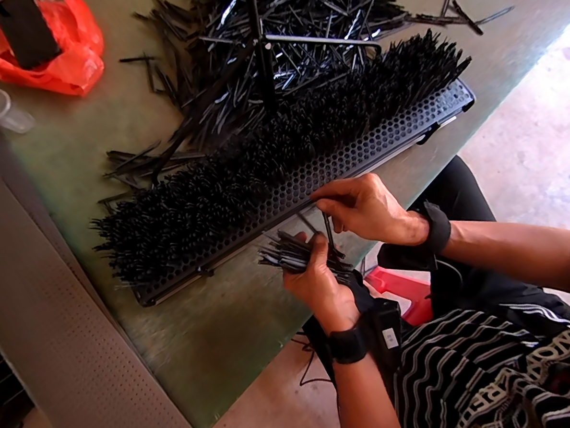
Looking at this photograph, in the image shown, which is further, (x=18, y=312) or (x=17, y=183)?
(x=17, y=183)

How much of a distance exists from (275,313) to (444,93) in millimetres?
443

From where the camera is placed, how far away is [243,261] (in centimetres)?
46.1

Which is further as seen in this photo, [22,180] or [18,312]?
[22,180]

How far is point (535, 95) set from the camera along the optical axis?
1.098 meters

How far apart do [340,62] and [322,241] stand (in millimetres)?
364

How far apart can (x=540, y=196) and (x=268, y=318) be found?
3.782ft

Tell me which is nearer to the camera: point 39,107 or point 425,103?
point 425,103

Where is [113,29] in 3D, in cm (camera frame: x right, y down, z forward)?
(-36.3, -39.1, 57.9)

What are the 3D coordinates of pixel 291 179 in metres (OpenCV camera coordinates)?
(0.011, -0.053, 0.418)

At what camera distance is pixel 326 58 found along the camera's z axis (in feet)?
1.708

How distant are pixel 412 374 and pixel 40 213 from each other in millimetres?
658

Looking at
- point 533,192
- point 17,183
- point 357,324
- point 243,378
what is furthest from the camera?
point 533,192

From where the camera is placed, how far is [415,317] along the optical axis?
53.6 cm

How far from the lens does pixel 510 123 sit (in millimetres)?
1087

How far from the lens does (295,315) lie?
43.7 centimetres

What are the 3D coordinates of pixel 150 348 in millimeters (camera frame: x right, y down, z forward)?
(-213, 213, 432)

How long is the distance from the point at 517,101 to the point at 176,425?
1.508 metres

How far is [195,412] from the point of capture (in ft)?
1.324

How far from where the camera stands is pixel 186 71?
0.540 m

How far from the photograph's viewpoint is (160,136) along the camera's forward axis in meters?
0.527

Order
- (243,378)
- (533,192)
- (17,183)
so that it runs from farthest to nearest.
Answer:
1. (533,192)
2. (17,183)
3. (243,378)

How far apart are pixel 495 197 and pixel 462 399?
1.027m
